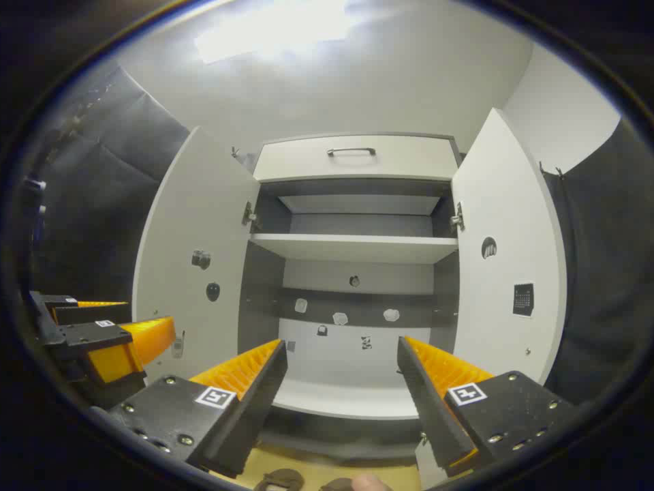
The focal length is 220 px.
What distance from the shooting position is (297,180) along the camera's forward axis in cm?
52.0

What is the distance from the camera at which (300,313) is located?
68.3 cm

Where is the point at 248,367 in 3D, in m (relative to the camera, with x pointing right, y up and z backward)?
(-0.045, -0.076, -0.100)

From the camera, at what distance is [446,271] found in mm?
505

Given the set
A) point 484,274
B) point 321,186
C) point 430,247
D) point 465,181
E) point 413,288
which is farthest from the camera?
point 413,288

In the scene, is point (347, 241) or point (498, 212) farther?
point (347, 241)

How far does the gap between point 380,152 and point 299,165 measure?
0.680 feet

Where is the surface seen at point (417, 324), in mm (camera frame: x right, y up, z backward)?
(275, -274, -592)

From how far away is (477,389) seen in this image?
2.17 inches

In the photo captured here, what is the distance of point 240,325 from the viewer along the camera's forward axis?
0.458 metres

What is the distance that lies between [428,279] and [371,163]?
430mm

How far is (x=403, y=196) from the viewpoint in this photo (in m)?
0.559

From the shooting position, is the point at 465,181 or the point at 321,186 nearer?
the point at 465,181

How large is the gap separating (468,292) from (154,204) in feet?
1.743

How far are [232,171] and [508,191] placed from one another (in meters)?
0.492

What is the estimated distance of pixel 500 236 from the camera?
0.773 ft

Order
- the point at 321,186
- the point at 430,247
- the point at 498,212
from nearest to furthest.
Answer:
1. the point at 498,212
2. the point at 430,247
3. the point at 321,186

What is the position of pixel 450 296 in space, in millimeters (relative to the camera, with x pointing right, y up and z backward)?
(296, -138, -454)

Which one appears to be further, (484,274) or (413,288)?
(413,288)

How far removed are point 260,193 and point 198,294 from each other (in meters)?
0.336

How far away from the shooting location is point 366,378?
570mm

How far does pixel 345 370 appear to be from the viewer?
1.950ft

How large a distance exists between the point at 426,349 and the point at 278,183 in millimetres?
527
